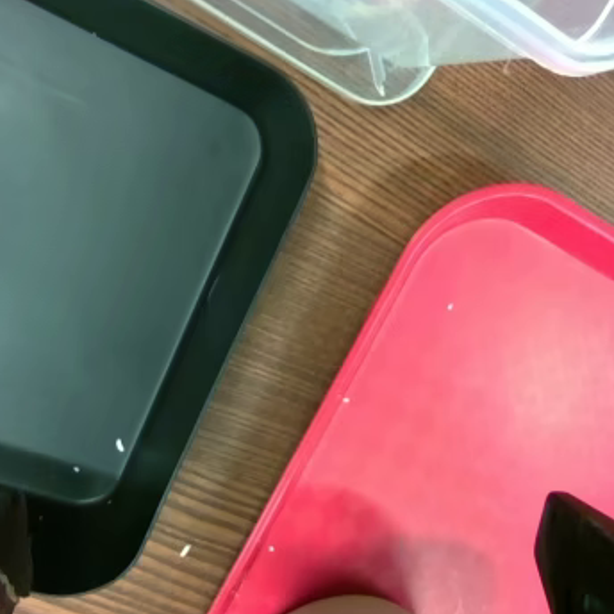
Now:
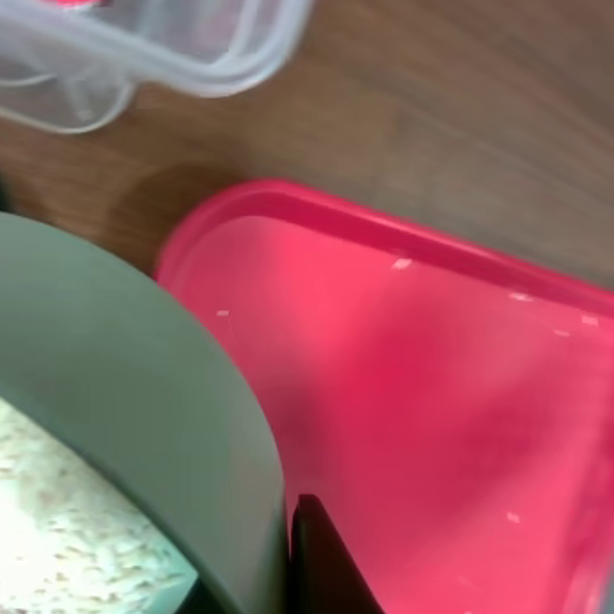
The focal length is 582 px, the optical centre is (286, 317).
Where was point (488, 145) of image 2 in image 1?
out of view
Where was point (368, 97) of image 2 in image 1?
out of view
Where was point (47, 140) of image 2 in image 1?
[341, 107]
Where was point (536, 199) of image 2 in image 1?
out of view
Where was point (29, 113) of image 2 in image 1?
[333, 79]
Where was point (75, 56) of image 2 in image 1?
[389, 33]
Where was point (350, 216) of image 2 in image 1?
[607, 241]
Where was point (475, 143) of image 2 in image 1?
out of view
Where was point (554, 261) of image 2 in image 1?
out of view
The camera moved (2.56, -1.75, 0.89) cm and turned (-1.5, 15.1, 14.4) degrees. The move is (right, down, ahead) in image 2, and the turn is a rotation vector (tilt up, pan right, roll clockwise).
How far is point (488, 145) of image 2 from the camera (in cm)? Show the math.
Same point in image 1: out of view, so can't triangulate
Depth by eye ≈ 29.9 cm
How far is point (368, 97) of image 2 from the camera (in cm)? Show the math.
Same point in image 1: out of view, so can't triangulate
Depth by eye ≈ 25.5 cm
